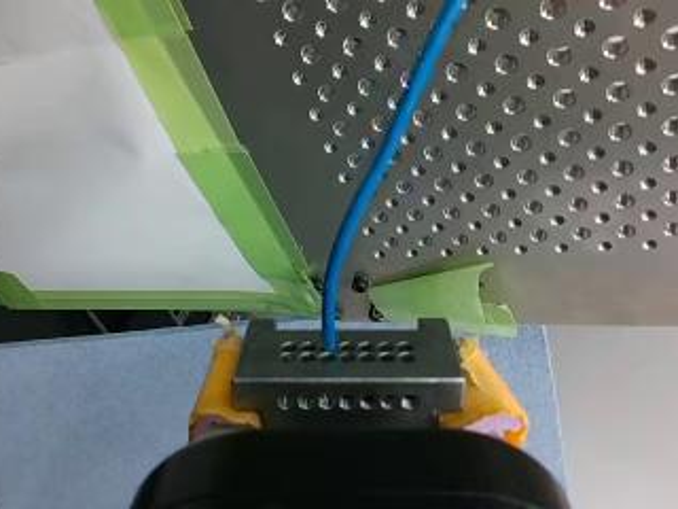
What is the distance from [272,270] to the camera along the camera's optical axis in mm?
415

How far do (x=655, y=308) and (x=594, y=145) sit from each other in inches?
4.74

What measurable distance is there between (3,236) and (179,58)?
0.279 meters

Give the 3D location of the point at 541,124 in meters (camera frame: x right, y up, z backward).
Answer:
(0.088, 0.056, -0.280)

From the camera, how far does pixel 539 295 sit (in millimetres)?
366

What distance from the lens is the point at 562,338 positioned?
448 millimetres

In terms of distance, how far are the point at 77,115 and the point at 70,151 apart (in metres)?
0.036

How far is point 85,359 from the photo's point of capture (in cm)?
52.1

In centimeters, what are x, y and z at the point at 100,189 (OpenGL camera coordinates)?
(-15.0, 4.0, -40.2)

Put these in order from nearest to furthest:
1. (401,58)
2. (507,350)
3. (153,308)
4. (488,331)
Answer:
(401,58) < (488,331) < (507,350) < (153,308)

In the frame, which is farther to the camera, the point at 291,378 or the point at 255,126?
the point at 255,126

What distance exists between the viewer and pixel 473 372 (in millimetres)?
120

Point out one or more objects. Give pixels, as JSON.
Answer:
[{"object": "blue cable", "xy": [382, 160]}]

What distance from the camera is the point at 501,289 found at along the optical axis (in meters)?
0.370

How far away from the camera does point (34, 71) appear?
1.118 ft

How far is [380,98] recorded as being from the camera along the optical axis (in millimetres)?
289

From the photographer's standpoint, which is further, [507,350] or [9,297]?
[9,297]

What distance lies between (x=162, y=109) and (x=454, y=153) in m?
0.150
